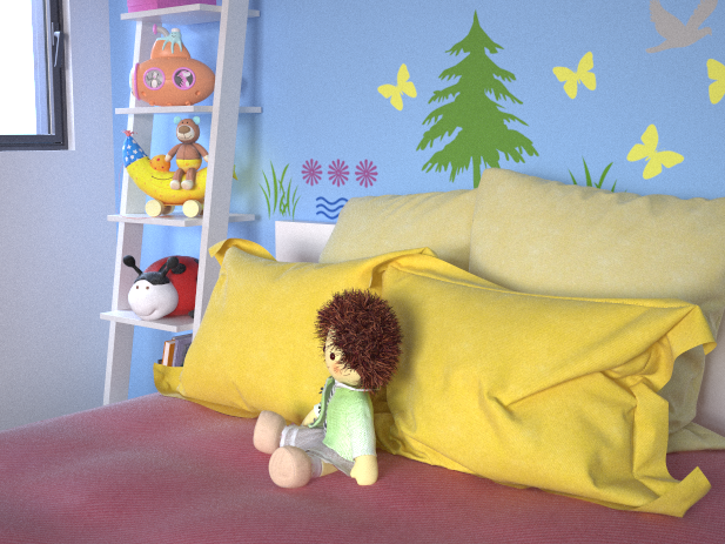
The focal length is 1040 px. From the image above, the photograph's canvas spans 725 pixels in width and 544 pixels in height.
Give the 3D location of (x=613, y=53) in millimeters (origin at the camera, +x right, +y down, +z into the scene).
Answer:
(546, -475, 2281)

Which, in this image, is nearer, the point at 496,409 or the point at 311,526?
the point at 311,526

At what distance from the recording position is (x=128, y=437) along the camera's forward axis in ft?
6.63

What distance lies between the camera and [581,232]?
79.4 inches

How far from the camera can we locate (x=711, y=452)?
1909 millimetres

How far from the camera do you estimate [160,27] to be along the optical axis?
2.90 meters

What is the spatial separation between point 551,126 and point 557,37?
0.66 feet

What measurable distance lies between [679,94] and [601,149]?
21cm

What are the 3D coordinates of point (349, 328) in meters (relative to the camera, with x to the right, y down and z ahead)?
(-0.02, 0.09, 1.75)

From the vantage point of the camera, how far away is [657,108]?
2.23 metres

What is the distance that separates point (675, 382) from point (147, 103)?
5.91 ft

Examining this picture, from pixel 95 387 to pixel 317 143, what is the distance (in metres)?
1.22

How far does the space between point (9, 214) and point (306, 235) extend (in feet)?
3.25

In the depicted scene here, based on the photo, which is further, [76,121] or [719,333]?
[76,121]

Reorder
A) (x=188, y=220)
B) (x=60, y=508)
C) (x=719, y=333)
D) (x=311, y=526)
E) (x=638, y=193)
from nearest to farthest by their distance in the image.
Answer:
1. (x=311, y=526)
2. (x=60, y=508)
3. (x=719, y=333)
4. (x=638, y=193)
5. (x=188, y=220)

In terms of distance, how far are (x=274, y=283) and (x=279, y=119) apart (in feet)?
3.03

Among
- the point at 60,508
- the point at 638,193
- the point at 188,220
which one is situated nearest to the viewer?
the point at 60,508

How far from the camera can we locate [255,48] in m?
2.96

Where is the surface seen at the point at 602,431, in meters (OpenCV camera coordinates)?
(0.38, 0.25, 1.66)

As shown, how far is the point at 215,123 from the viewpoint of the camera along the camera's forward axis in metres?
2.80

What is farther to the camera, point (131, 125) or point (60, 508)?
point (131, 125)

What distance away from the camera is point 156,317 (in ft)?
9.31

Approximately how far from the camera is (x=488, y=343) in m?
1.74
